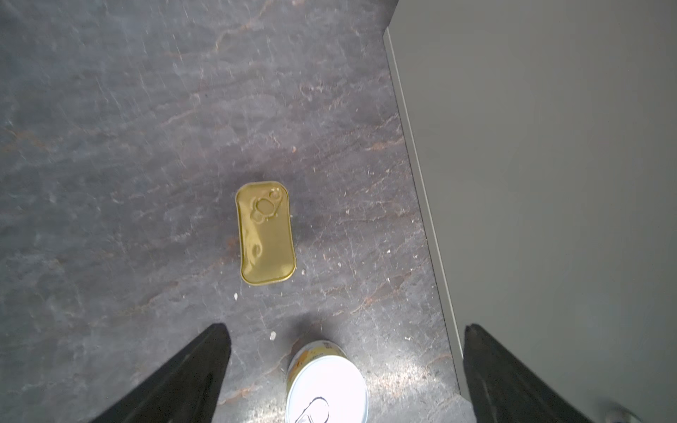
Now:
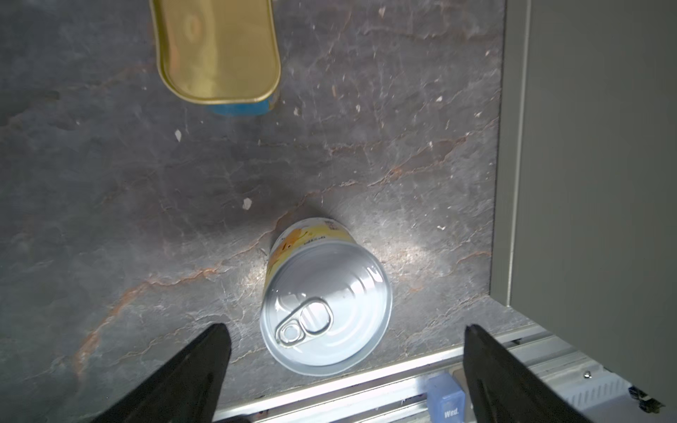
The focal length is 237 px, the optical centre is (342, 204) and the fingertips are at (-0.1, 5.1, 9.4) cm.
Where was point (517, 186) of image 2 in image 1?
[450, 301]
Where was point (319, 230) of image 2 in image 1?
[319, 350]
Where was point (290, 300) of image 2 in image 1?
[303, 401]
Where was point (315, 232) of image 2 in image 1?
[317, 351]
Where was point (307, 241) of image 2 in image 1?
[312, 358]
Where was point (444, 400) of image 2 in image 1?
out of view
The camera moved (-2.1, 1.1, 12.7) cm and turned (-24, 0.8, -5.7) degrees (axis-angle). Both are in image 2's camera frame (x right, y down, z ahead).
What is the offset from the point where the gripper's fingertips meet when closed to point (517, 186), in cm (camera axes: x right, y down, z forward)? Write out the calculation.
Same point in image 1: (450, 301)
Lens distortion: small
With the camera's turn undone = (450, 301) rotated by (24, -0.8, 5.7) degrees = (433, 206)
Shift in x = 433 - 517 = -84 px
Pixels from centre = 433 - 342 = 91 px
Depth = (focal length * move right - pixels from centre * move ahead) / shift = (237 * (-2.1) - 91 * 12.7) / (-84) = (-497.7 - 1155.7) / (-84) = -1653.4 / (-84) = 19.7 cm
Right of the camera = (x - centre x) * depth / focal length = (517 - 342) * 19.7 / 237 = 14.5 cm
Down from the camera = (y - centre y) * depth / focal length = (186 - 204) * 19.7 / 237 = -1.5 cm
From the fingertips = (right, down, depth) - fingertips = (14.5, -1.5, 19.7) - (-0.1, 5.1, 9.4) = (14.6, -6.6, 10.3) cm
Would closing now pinch that exact spot? no
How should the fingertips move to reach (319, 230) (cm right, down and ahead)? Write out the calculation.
Same point in image 1: (319, 350)
Lens distortion: small
With the camera's turn undone = (319, 350) rotated by (24, -0.8, 5.7) degrees = (311, 233)
Shift in x = 311 - 319 = -8 px, too small to triangulate
Estimated depth ~ 15.1 cm
Right of the camera = (x - centre x) * depth / focal length = (319 - 342) * 15.1 / 237 = -1.5 cm
Down from the camera = (y - centre y) * depth / focal length = (230 - 204) * 15.1 / 237 = 1.7 cm
From the fingertips = (right, down, depth) - fingertips = (-1.5, 1.7, 15.1) - (-0.1, 5.1, 9.4) = (-1.4, -3.4, 5.7) cm
Would closing now pinch that exact spot? no
